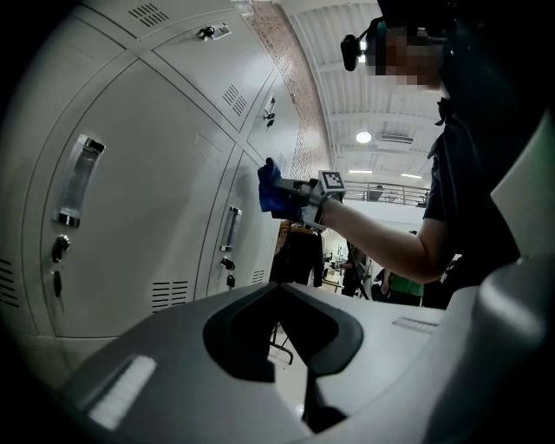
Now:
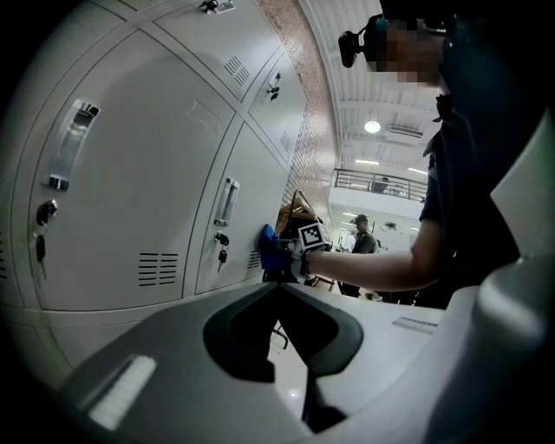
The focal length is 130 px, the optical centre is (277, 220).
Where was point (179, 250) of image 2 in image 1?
[188, 277]
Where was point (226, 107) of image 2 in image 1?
[227, 138]
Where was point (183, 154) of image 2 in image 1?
[189, 188]
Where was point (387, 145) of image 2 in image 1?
[379, 153]
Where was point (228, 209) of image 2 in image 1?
[232, 235]
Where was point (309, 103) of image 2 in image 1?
[301, 120]
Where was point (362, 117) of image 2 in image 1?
[353, 128]
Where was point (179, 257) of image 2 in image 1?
[189, 284]
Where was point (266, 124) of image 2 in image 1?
[264, 150]
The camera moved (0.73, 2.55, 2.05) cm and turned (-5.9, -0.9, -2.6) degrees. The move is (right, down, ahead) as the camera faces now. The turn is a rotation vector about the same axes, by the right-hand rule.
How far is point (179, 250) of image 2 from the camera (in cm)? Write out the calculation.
Same point in image 1: (188, 277)
Lens distortion: too large to triangulate
Estimated depth ≈ 20.0 cm
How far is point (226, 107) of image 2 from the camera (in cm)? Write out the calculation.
Same point in image 1: (227, 138)
Lens distortion: too large to triangulate
Estimated depth ≈ 21.4 cm
